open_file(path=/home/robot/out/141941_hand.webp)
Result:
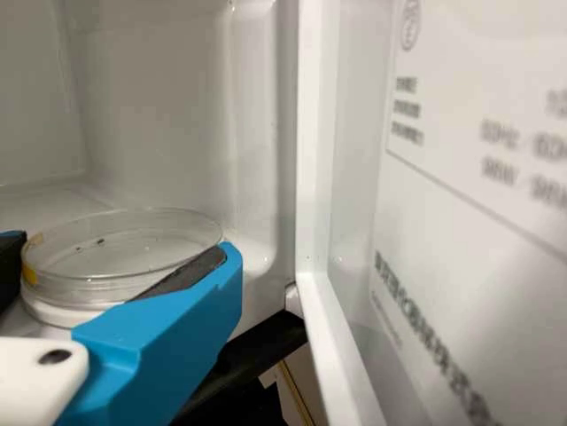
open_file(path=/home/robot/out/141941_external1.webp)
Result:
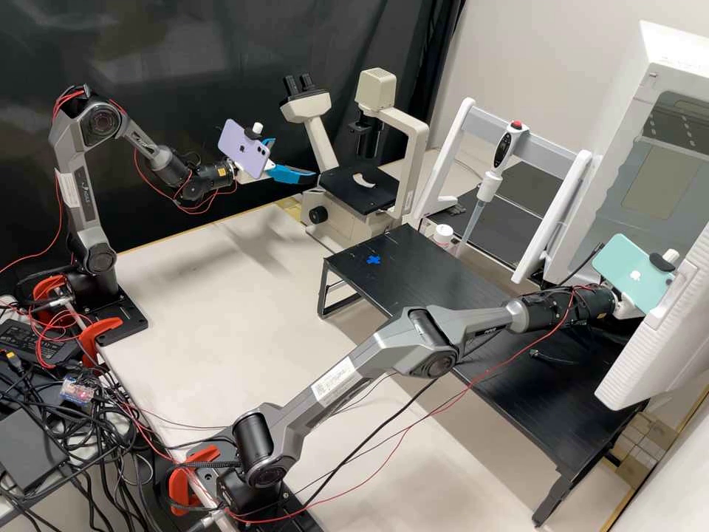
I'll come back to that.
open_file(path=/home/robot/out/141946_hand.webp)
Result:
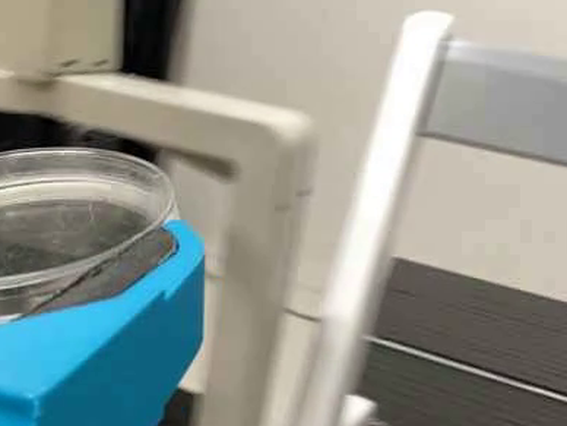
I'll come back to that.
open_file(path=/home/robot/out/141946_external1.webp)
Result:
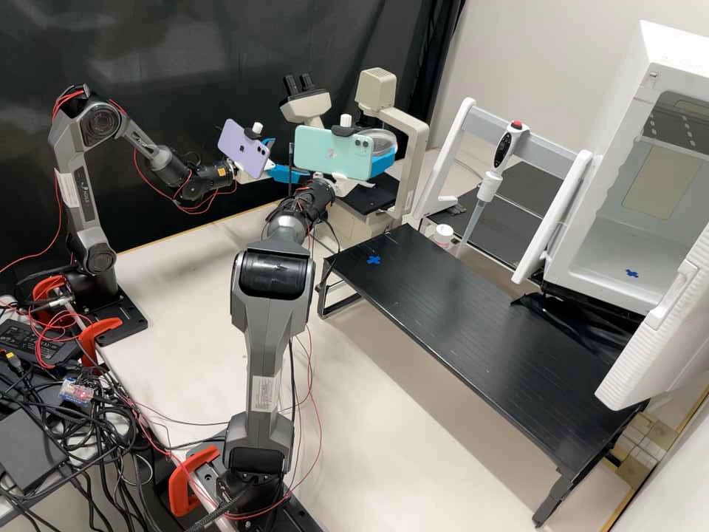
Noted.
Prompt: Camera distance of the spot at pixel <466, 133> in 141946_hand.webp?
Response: 31.1 cm

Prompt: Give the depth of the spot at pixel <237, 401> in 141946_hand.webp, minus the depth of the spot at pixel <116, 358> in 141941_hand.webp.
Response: 19.7 cm

